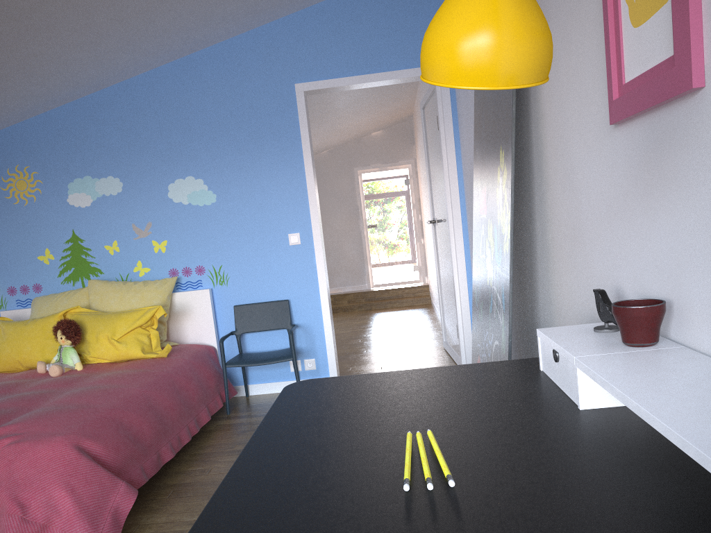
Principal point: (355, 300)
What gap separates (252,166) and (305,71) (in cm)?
74

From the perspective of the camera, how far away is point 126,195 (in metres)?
4.35

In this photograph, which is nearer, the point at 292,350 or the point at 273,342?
the point at 292,350

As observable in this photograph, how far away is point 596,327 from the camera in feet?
4.31

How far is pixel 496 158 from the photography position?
90.0 inches

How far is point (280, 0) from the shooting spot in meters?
3.85

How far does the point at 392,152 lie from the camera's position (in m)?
10.6

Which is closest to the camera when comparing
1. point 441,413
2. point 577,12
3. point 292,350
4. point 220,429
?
point 441,413

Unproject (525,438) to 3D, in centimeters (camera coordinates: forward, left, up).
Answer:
(101, -28, -23)

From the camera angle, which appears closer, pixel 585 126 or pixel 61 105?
pixel 585 126

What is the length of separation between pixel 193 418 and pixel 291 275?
129cm

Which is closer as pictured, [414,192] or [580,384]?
[580,384]

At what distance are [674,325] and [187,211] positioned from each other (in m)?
3.71

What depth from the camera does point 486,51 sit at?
612mm

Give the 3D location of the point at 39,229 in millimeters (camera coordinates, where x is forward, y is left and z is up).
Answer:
(4416, 2272, 510)

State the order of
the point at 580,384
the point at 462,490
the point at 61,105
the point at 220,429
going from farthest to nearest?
1. the point at 61,105
2. the point at 220,429
3. the point at 580,384
4. the point at 462,490

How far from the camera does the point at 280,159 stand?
13.9 ft

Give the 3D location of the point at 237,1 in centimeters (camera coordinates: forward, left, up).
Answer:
(365, 70, 178)

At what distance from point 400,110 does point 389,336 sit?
146 inches

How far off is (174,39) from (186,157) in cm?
78

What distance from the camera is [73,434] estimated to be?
2503mm

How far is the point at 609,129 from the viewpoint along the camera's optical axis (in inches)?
54.6

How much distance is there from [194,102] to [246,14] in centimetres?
70
